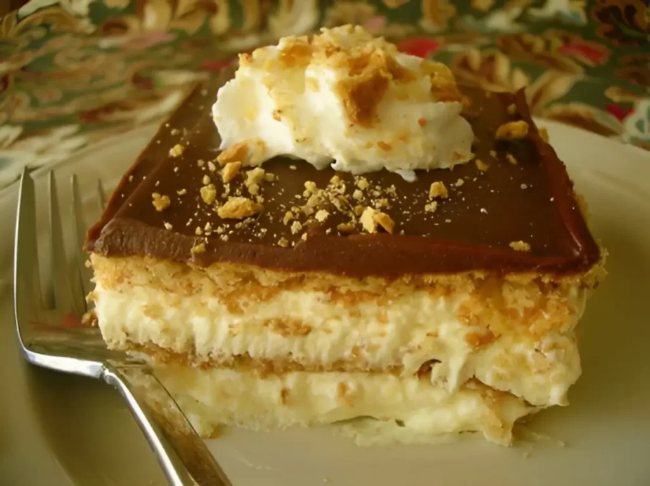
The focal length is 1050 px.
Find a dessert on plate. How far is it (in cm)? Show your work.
Location: (348, 248)
Opposite edges: (98, 225), (601, 276)
Size in the image = sqrt((601 - 98)^2 + (276 - 225)^2) = 506 px
True size ≈ 8.3 cm
Depth = focal length * true size / size in the image = 1050 * 8.3 / 506 = 17.2 cm
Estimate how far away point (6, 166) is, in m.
0.242
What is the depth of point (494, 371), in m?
0.171
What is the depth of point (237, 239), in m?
0.164
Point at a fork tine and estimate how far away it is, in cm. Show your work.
Location: (26, 253)
Opposite edges: (19, 333), (25, 167)
Size in the image = sqrt((25 - 19)^2 + (333 - 167)^2) = 166 px
True size ≈ 3.0 cm
Depth = focal length * true size / size in the image = 1050 * 3.0 / 166 = 19.0 cm
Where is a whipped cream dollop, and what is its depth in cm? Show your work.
Location: (344, 105)
Opposite edges: (218, 93), (469, 125)
Size in the image = sqrt((469 - 218)^2 + (125 - 93)^2) = 253 px
True size ≈ 4.4 cm
Depth = focal length * true size / size in the image = 1050 * 4.4 / 253 = 18.3 cm
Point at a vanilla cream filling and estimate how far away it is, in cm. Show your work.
Location: (348, 338)
Opposite edges: (99, 310), (578, 361)
Size in the image = sqrt((578 - 99)^2 + (361 - 310)^2) = 482 px
True size ≈ 7.9 cm
Depth = focal length * true size / size in the image = 1050 * 7.9 / 482 = 17.2 cm
